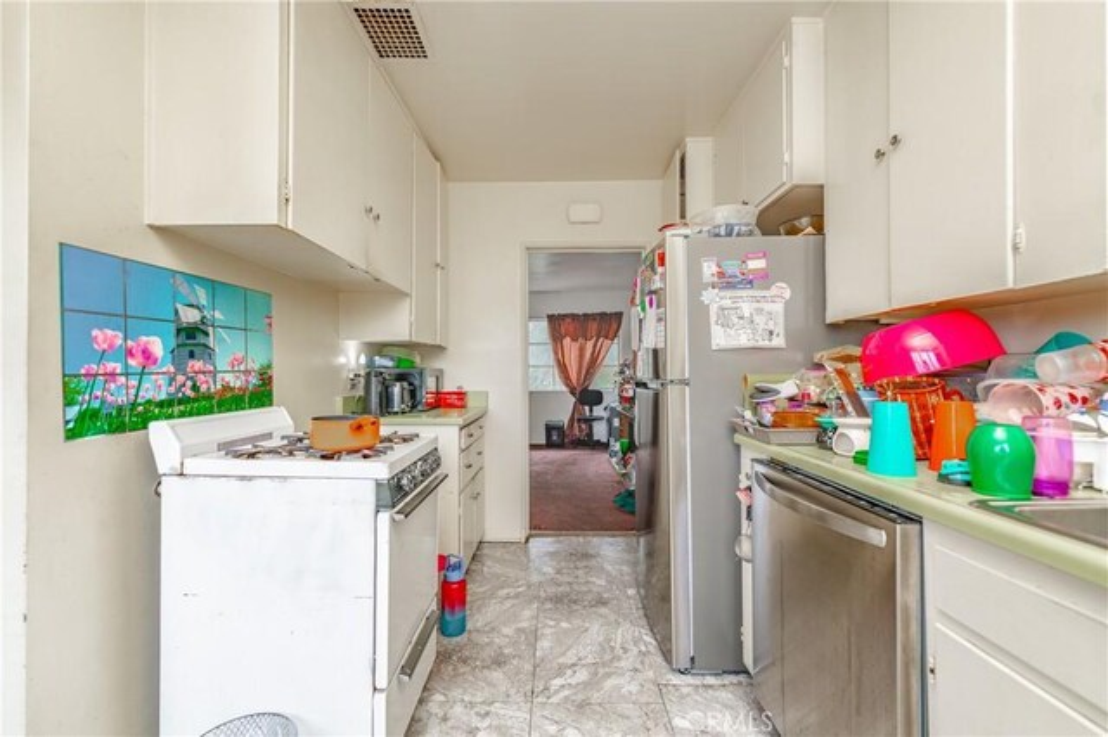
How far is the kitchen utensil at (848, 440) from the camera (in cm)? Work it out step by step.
Opposite edges: (831, 442), (869, 442)
Real size ≈ 9.8 cm
Size in pixels = 869 - 831 = 38 px
Focal length ≈ 500 px
Distance from the camera = focal length × real size / size in pixels = 500 × 9.8 / 38 = 128.9 cm
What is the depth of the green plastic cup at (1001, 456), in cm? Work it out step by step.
Opposite edges: (999, 422), (999, 499)
Real size ≈ 14.0 cm
Size in pixels = 499 - 422 = 77 px
Distance from the camera = focal length × real size / size in pixels = 500 × 14.0 / 77 = 90.9 cm
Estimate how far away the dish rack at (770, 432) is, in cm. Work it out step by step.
Opposite edges: (733, 429), (817, 438)
Real size ≈ 25.4 cm
Size in pixels = √((817 - 733)² + (438 - 429)²) = 84 px
Distance from the camera = focal length × real size / size in pixels = 500 × 25.4 / 84 = 151.2 cm
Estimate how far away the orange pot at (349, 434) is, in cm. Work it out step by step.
Opposite edges: (308, 435), (380, 433)
Real size ≈ 19.7 cm
Size in pixels = √((380 - 308)² + (435 - 433)²) = 72 px
Distance from the camera = focal length × real size / size in pixels = 500 × 19.7 / 72 = 136.8 cm
